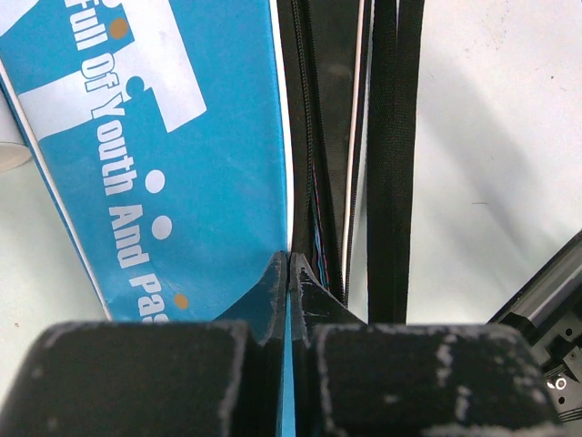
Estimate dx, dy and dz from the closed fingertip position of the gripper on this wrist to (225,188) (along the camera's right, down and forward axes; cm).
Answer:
(-3.0, -3.2, 1.9)

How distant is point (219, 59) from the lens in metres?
0.166

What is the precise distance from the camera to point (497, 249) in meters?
0.282

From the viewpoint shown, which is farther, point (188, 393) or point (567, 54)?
point (567, 54)

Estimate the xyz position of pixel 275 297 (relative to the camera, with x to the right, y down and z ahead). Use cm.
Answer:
(-0.5, 2.1, 9.6)

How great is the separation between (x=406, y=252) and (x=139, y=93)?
0.200 m

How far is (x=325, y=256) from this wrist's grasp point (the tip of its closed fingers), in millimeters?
72

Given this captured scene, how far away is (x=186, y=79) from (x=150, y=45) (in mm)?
26

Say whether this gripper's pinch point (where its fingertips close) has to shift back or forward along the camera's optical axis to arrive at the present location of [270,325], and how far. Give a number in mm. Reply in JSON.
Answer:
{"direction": "back", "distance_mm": 73}

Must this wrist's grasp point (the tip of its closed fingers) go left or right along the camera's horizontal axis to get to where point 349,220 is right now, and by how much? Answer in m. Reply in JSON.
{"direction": "right", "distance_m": 0.041}

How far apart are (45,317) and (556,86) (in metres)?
0.419

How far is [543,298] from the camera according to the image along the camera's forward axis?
293 millimetres

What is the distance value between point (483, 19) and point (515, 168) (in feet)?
0.389

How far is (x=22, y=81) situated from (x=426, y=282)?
288 mm

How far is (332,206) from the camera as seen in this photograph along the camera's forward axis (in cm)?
22.8

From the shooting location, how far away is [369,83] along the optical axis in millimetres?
246

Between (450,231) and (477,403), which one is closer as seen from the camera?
(477,403)

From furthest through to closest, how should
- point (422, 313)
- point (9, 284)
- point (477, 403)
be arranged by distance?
point (422, 313) → point (9, 284) → point (477, 403)

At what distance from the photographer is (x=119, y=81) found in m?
0.177

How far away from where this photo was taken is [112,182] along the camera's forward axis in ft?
0.598

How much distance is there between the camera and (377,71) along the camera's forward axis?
244 mm

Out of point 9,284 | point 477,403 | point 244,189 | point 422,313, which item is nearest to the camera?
point 477,403

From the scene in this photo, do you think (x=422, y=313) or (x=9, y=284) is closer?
(x=9, y=284)

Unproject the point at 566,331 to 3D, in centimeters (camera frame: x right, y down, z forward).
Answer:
(22.8, 9.5, 28.8)

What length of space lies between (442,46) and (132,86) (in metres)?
0.222

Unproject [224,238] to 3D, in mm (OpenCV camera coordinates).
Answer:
(-33, 9, 170)

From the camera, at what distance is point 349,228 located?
24.2cm
